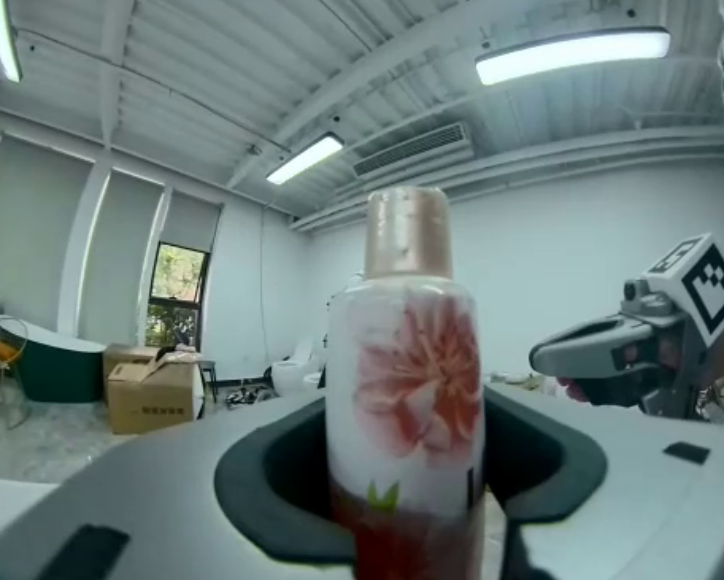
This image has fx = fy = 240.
> Which has the larger depth value, the surface at [569, 194] or the surface at [472, 185]?
The surface at [472, 185]
> Find out if the surface at [280, 293] is farther than 8.3 m from the camera
(Y/N)
N
> If I'm looking through this camera, how far away is the surface at [302, 228] in m? No need to be exact.
4.0 m
> Let me know the depth of the surface at [612, 213]. Report lengths in m. No need to be exact.
1.4 m
> how far away is the surface at [216, 250] from the camera in this shot
Report lengths in m. No need to be exact.
3.3 m
> Report the depth value at the surface at [191, 294]. Report lengths in m. No need to be exact.
3.2 m
> Length of the straight line joining the surface at [302, 228] and the surface at [472, 185] in m? No need to be exact.
2.8 m
> Roughly how far is the surface at [280, 293] from the surface at [216, 250] in the actual scene in m? No need to be exact.
1.2 m
